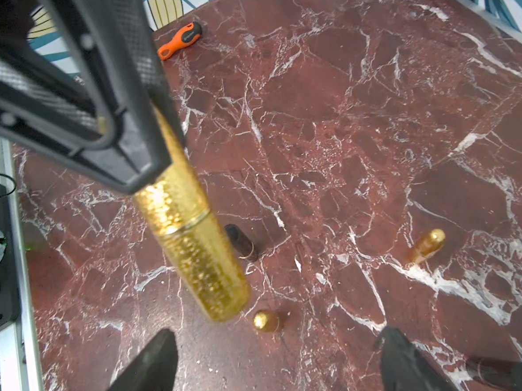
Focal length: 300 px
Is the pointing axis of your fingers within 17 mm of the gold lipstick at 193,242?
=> no
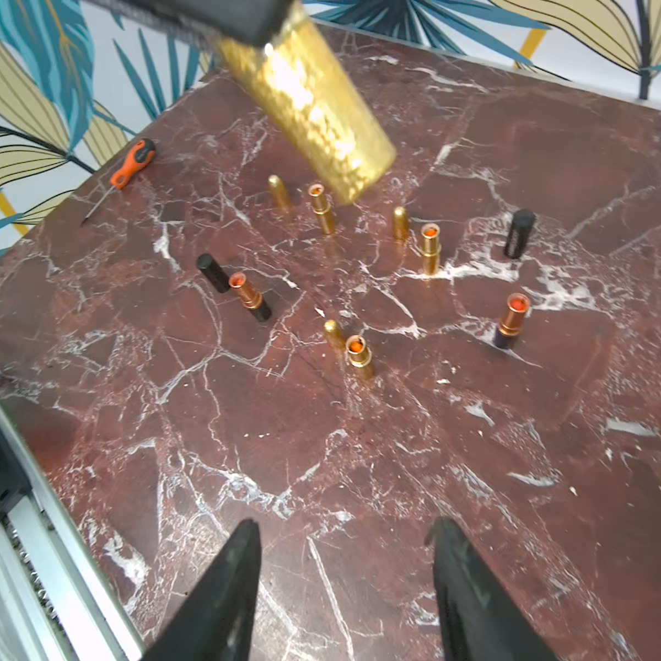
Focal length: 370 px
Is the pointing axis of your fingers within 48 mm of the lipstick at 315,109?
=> no
